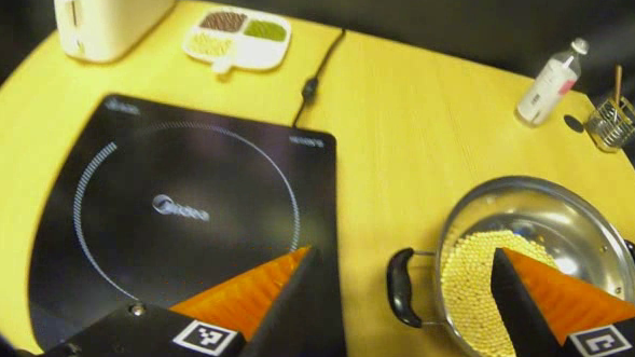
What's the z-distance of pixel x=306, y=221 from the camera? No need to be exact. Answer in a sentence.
The distance from the camera to pixel x=306, y=221 is 0.30 meters.
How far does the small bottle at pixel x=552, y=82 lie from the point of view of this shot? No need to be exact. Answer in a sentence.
By my estimate, the small bottle at pixel x=552, y=82 is 0.42 meters from the camera.
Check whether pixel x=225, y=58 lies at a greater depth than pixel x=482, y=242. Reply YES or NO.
YES
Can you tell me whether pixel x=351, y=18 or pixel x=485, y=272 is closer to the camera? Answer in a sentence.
When pixel x=351, y=18 and pixel x=485, y=272 are compared by distance to the camera, the closer is pixel x=485, y=272.
